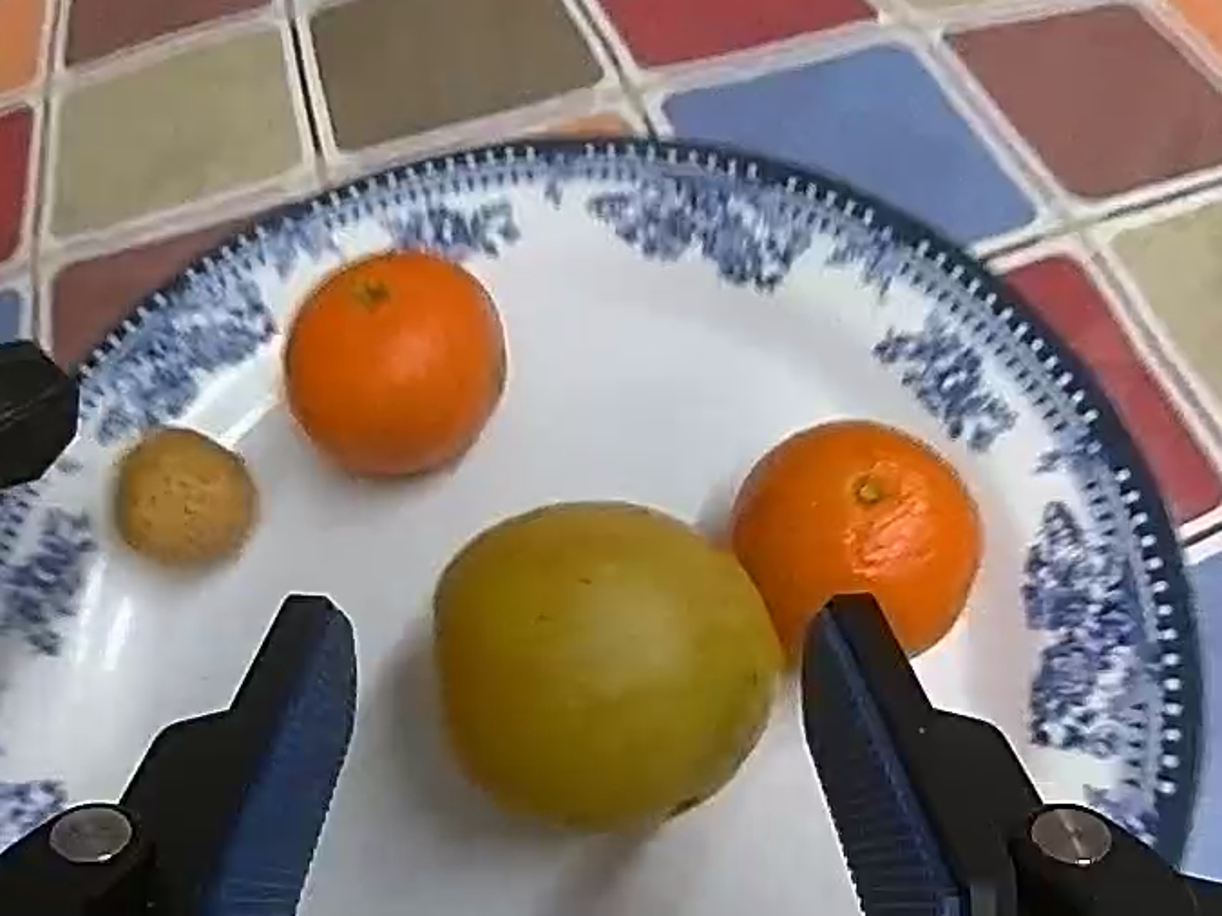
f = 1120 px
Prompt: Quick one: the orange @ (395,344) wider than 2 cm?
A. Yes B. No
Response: A

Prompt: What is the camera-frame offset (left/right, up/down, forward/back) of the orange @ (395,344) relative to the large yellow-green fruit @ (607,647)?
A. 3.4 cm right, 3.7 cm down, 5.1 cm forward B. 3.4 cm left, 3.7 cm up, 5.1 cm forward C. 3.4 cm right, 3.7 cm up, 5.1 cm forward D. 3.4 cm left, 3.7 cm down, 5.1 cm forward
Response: B

